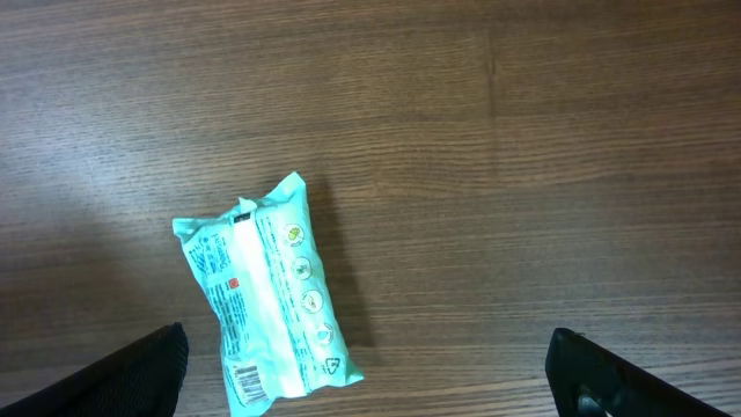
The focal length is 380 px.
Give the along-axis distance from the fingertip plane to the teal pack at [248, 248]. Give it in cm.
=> 10.6
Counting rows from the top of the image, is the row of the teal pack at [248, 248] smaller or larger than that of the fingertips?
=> smaller
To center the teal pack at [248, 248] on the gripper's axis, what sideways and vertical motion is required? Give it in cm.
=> left: 6.6, down: 3.5
